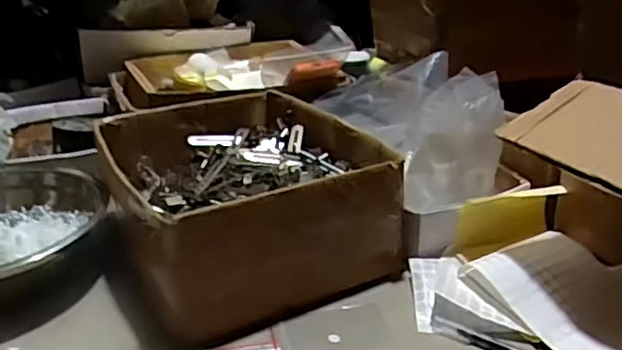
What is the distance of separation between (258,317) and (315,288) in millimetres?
62

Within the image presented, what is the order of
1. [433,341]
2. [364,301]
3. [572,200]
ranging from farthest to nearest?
[572,200], [364,301], [433,341]

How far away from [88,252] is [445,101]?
0.417m

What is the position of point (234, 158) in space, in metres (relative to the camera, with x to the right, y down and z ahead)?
(-0.092, -0.019, 0.745)

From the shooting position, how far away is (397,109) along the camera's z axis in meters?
0.748

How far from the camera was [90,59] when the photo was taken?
978mm

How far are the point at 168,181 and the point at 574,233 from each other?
0.474m

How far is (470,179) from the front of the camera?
2.114ft

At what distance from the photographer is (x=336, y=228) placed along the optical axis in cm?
58.8

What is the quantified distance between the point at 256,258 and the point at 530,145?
26.2 cm

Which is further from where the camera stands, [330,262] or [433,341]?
[330,262]

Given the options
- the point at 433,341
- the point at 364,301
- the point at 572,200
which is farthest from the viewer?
the point at 572,200

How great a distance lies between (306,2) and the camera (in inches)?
54.14

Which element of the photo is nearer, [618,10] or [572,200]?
[618,10]

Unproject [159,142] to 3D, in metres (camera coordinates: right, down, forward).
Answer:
(-0.190, -0.040, 0.782)

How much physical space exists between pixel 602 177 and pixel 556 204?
0.192 meters

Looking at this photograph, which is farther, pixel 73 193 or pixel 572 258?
pixel 73 193

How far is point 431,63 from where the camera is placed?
0.727 metres

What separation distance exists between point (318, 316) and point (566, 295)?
0.229 meters

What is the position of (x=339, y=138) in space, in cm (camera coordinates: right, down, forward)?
(3.2, -4.2, 71.1)

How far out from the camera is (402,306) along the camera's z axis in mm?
585

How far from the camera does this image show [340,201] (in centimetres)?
58.2

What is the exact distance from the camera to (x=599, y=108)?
0.554 m
